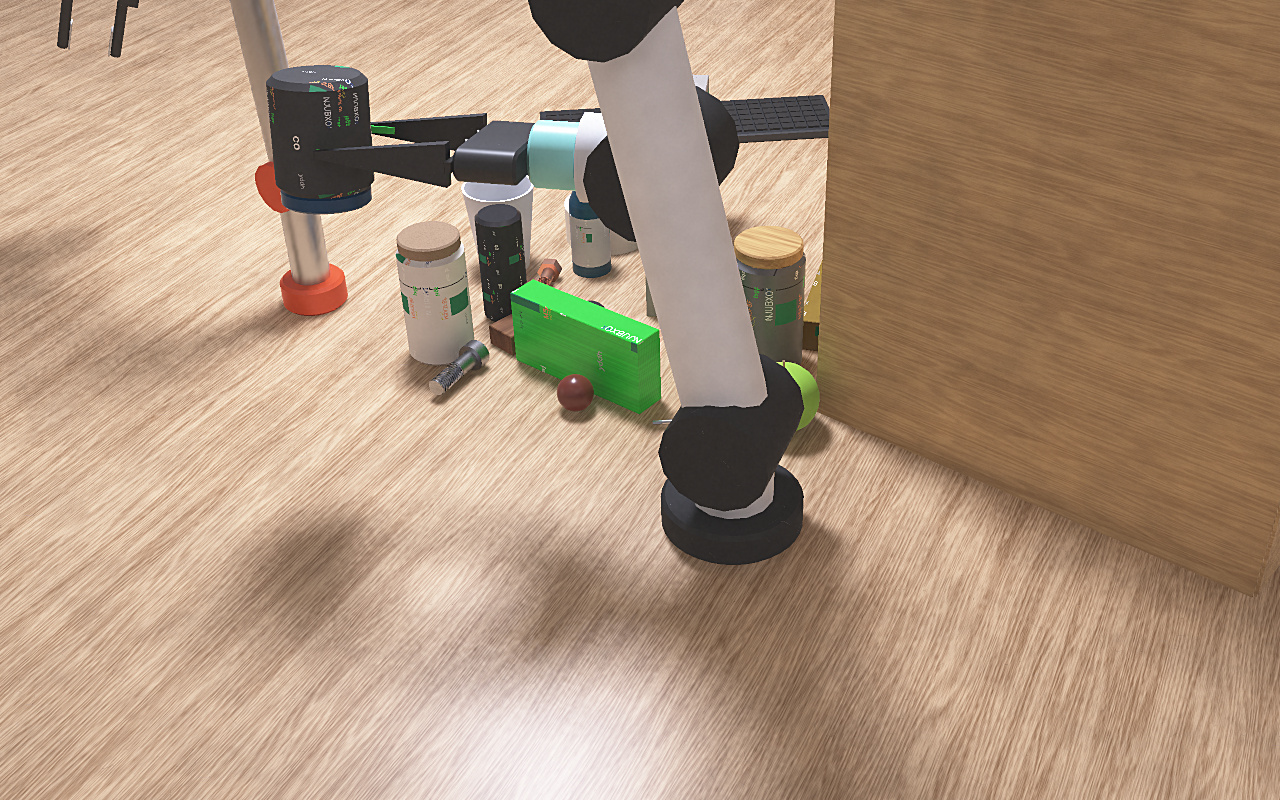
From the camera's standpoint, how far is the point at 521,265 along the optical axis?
1.649m

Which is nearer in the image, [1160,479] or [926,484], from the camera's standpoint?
[1160,479]

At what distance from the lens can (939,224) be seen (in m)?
1.301

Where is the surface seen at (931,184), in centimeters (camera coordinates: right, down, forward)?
(26.2, -19.4, 128.7)

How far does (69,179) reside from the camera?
2045mm

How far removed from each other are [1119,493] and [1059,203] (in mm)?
282

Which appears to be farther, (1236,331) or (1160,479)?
(1160,479)

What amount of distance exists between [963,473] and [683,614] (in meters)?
0.342

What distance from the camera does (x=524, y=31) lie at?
8.155 ft

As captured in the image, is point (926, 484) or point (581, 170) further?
point (926, 484)

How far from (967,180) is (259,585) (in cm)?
73.7

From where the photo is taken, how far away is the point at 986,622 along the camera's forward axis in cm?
124.6

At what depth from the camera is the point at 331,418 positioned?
153.2 centimetres

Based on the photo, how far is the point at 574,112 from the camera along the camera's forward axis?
2.146m

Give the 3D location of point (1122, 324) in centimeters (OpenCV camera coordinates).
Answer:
(41.3, -6.5, 122.3)

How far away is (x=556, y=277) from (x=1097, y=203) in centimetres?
74.7

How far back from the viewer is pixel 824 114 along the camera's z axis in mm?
2113
